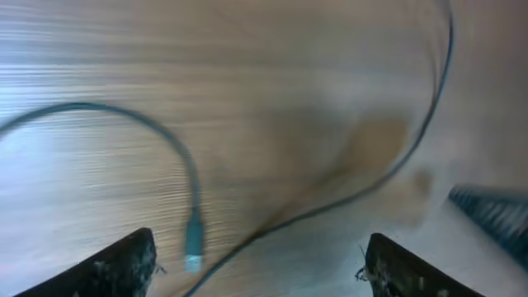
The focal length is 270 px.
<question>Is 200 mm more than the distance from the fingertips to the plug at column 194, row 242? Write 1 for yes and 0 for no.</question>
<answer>1</answer>
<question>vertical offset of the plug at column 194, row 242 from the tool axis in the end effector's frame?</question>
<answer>down by 86 mm</answer>
